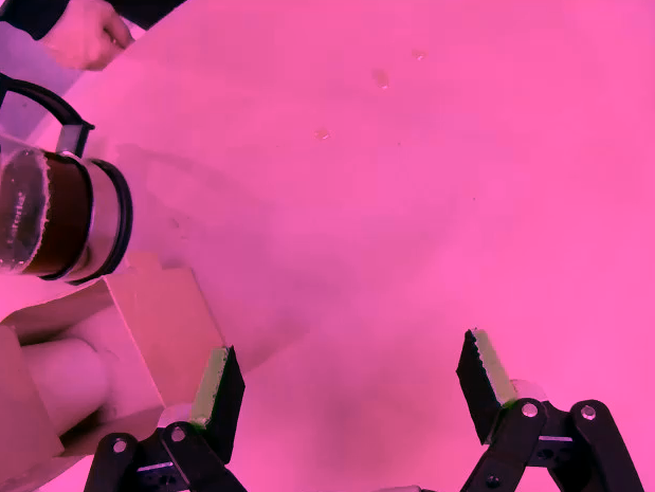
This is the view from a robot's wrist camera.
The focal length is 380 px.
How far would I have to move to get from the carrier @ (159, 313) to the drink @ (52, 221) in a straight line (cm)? 8.3
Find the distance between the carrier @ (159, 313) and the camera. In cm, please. 18.4
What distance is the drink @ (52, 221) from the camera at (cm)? 17.6
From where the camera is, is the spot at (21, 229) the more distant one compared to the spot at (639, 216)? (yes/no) No.
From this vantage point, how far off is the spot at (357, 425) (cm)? 22.8
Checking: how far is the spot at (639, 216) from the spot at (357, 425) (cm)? 24.7
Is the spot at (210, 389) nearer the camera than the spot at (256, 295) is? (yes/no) Yes.
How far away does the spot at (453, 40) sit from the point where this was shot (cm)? 23.7
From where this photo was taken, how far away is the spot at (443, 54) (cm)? 23.7
